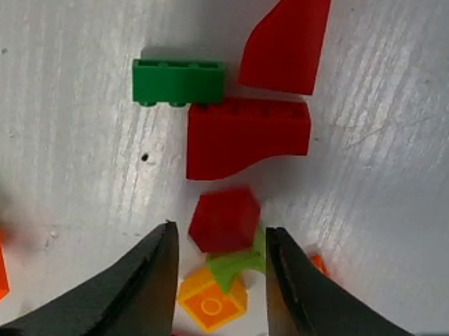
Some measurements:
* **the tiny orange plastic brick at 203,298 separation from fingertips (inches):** 1.2
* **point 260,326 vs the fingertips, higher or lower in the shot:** lower
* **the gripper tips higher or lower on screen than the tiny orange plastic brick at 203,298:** higher
